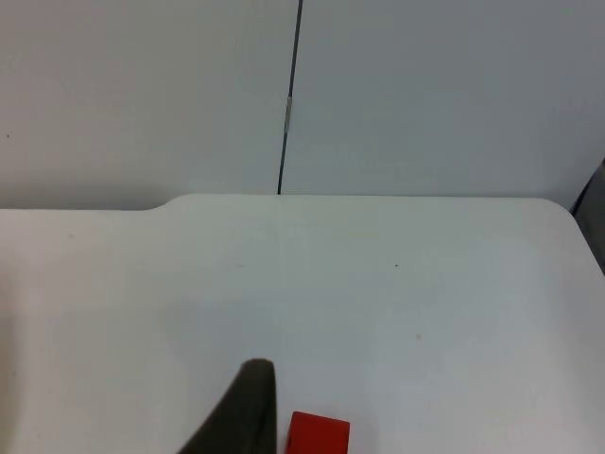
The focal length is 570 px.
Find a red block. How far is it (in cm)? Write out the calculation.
Pixel: (319, 434)
Endpoints: (288, 432), (348, 438)
Size in the image = sqrt((348 - 288)^2 + (438 - 432)^2) = 60 px
Physical size ≈ 4.8 cm
Distance from the camera = focal length * physical size / size in the image = 570 * 4.8 / 60 = 45.6 cm
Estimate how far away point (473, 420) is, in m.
0.54
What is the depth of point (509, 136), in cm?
66.7
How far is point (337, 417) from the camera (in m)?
0.53
